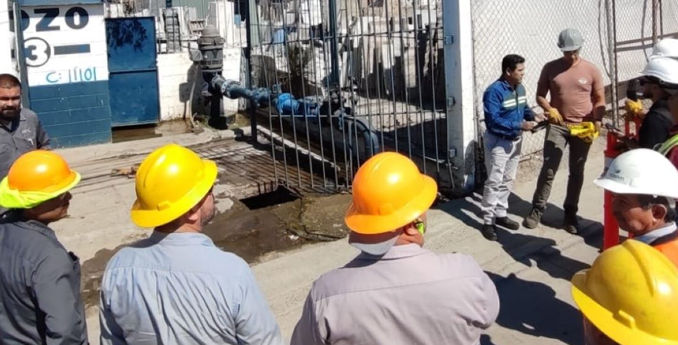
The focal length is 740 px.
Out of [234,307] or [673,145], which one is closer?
[234,307]

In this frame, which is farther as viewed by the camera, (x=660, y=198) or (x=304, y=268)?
(x=304, y=268)

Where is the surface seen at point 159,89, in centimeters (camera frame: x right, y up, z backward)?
(-321, 147, -1296)

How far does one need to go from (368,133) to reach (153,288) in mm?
5441

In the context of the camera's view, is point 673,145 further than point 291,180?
No

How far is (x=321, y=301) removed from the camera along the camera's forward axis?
2380 millimetres

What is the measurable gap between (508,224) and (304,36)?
3382mm

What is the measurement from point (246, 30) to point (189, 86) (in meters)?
3.02

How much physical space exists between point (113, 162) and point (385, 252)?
8499mm

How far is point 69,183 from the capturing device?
283 centimetres

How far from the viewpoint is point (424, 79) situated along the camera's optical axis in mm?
8065

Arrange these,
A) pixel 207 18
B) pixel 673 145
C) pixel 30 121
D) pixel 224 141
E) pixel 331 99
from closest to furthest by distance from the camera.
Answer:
1. pixel 673 145
2. pixel 30 121
3. pixel 331 99
4. pixel 224 141
5. pixel 207 18

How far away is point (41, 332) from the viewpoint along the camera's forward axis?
2756 millimetres

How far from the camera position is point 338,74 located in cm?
811

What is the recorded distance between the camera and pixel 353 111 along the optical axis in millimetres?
8050

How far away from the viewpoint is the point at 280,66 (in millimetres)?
10035

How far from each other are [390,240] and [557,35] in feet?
24.6

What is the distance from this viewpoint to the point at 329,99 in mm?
8047

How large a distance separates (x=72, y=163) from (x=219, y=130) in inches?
116

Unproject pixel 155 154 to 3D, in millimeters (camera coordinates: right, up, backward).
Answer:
(-671, 66, -2655)

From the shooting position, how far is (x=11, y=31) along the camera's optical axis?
422 inches

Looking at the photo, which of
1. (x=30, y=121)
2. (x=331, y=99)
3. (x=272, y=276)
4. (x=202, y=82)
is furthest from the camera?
(x=202, y=82)

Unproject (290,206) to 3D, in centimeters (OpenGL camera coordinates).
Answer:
(-50, -34, -753)
